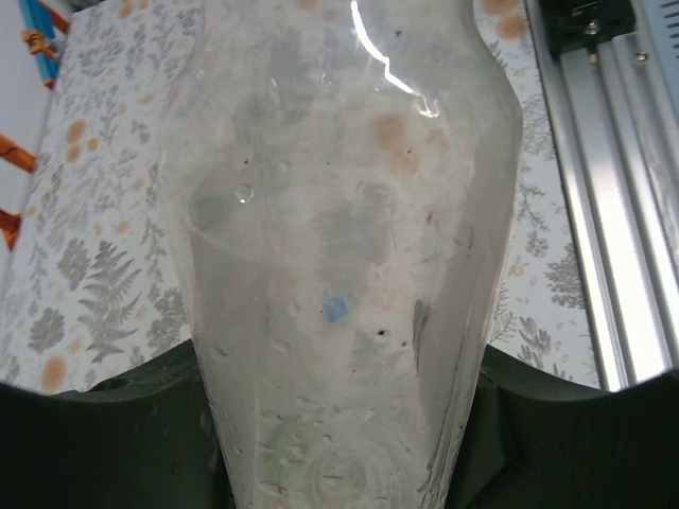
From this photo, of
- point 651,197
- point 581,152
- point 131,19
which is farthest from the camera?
point 131,19

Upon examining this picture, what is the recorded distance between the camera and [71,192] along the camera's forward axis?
587 millimetres

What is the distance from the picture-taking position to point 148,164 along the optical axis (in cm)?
54.8

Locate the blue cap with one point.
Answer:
(335, 308)

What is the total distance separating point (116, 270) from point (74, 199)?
0.154 metres

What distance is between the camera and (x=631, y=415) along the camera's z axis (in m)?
0.038

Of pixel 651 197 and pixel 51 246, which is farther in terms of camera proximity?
pixel 51 246

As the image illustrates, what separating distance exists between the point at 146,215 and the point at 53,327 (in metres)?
0.185

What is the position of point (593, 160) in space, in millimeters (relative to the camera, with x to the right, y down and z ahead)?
(220, -81, 351)

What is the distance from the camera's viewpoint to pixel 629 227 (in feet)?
1.073

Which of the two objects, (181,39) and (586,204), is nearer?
(586,204)

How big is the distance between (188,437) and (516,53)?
1.484 ft

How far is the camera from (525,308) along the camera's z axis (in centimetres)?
33.6

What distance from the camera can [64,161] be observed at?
616 mm

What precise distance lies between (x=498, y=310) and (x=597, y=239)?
97 millimetres

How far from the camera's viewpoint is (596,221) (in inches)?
13.25

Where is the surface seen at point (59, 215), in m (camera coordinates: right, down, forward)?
(-0.390, -0.056, 0.582)

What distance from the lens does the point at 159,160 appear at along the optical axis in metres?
0.537
